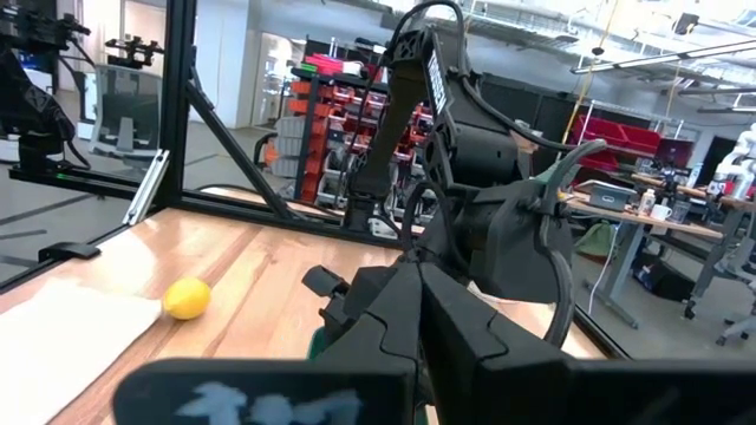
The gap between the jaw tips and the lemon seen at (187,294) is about 340 mm.
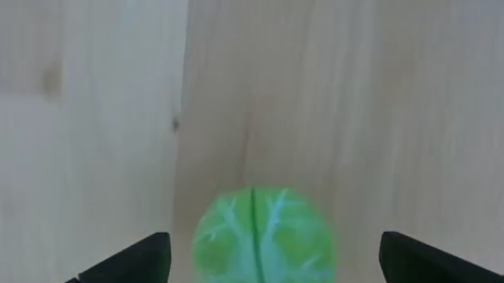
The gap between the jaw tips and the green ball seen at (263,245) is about 10 mm.
